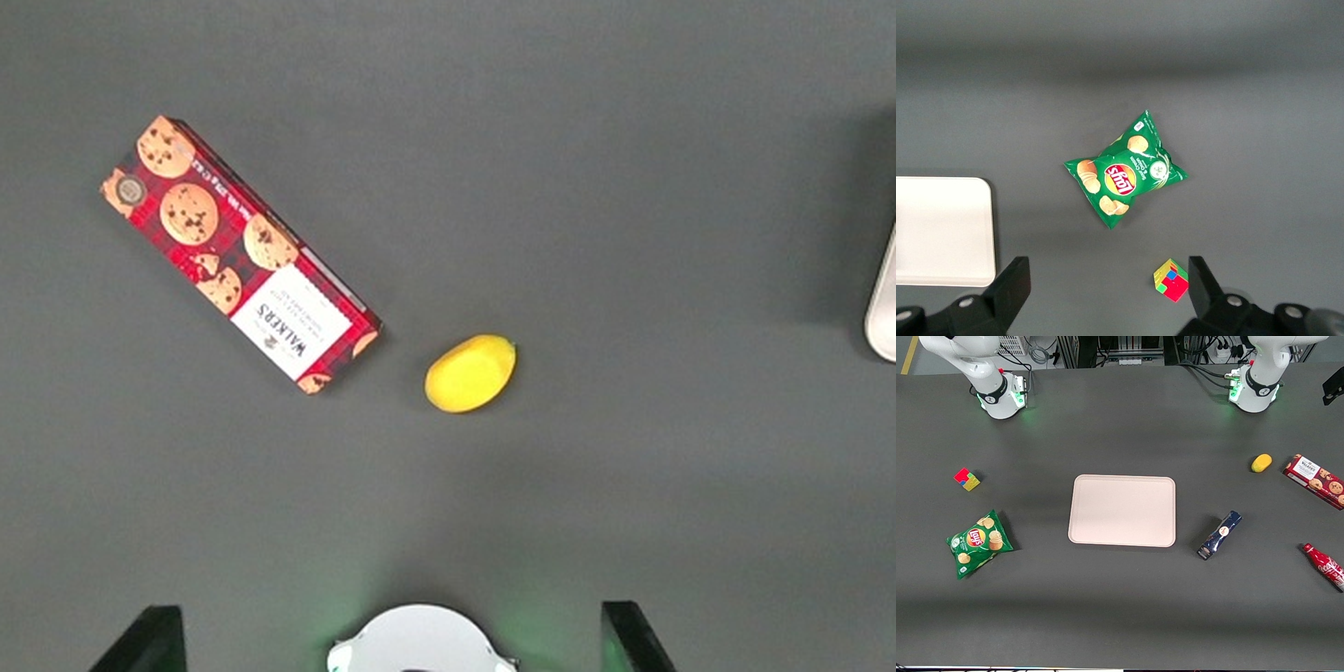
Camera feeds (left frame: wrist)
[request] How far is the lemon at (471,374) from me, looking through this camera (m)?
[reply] 0.591 m
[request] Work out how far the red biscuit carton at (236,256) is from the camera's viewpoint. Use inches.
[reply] 22.8 in
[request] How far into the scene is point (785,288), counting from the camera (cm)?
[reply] 60.9 cm
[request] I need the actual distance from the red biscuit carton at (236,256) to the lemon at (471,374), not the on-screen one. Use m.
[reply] 0.214 m
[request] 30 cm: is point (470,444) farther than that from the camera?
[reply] yep
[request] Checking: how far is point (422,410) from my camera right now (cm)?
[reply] 64.8 cm
